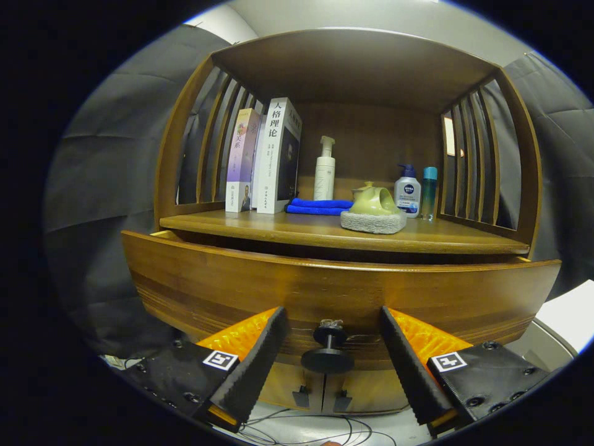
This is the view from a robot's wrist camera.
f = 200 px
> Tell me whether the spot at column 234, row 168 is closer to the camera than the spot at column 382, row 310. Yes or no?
No.
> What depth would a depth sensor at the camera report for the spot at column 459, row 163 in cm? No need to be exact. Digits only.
34
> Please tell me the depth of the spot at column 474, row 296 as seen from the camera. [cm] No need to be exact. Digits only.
11
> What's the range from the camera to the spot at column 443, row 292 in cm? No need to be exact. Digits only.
12
